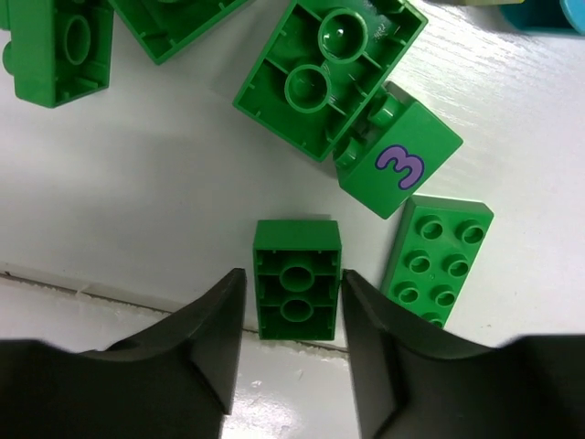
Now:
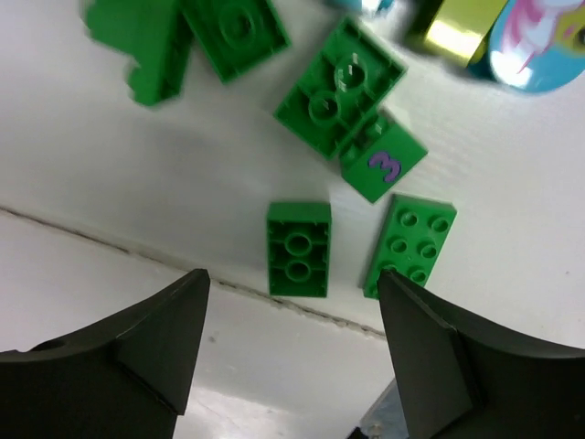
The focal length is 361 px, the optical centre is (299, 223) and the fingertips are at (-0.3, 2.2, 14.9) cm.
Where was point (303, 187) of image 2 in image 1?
[293, 200]
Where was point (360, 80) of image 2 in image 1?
[358, 43]
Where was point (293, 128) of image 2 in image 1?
[265, 121]
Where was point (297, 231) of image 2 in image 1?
[295, 261]
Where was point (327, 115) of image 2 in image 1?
[313, 98]
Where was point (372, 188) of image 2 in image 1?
[384, 199]
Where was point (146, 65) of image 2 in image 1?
[22, 40]
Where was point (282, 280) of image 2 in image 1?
[276, 321]
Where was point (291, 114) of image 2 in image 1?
[259, 101]
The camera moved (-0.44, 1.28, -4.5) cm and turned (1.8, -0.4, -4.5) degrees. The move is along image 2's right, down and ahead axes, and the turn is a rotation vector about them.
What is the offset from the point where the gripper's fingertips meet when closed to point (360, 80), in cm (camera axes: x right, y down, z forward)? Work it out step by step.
In image 1: (358, 43)
Lens distortion: small
Corrected for the turn = (358, 43) rotated by (-1.8, 0.4, 4.5) degrees = (373, 62)
Disparity in y = 62 - 80 = -18 px
Pixels from centre = 62 - 223 = -161 px
Depth = (focal length × move down - pixels from centre × move ahead) / disparity = (361 × 1.28 - (-161) × (-4.5)) / (-18) = (462.08 - 724.5) / (-18) = -262.42 / (-18) = 14.6 cm
Right of the camera = (x - centre x) × depth / focal length = (360 - 299) × 14.6 / 361 = 2.5 cm
Down from the camera = (y - centre y) × depth / focal length = (80 - 223) × 14.6 / 361 = -5.8 cm
Offset = (right, down, depth) - fingertips = (2.5, -5.8, 14.6) - (-0.3, 2.2, 14.9) = (2.8, -8.0, -0.3) cm
Between the fingers? no
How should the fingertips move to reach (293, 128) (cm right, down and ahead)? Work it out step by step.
In image 1: (265, 121)
Lens distortion: small
Corrected for the turn = (265, 121) rotated by (-1.8, 0.4, 4.5) degrees = (275, 131)
Disparity in x = 275 - 293 = -18 px
Pixels from centre = 275 - 299 = -24 px
Depth = (focal length × move right - pixels from centre × move ahead) / disparity = (361 × (-0.44) - (-24) × (-4.5)) / (-18) = (-158.84 - 108) / (-18) = -266.84 / (-18) = 14.8 cm
Right of the camera = (x - centre x) × depth / focal length = (293 - 299) × 14.8 / 361 = -0.2 cm
Down from the camera = (y - centre y) × depth / focal length = (128 - 223) × 14.8 / 361 = -3.9 cm
Offset = (right, down, depth) - fingertips = (-0.2, -3.9, 14.8) - (-0.3, 2.2, 14.9) = (0.1, -6.1, -0.1) cm
Between the fingers? no
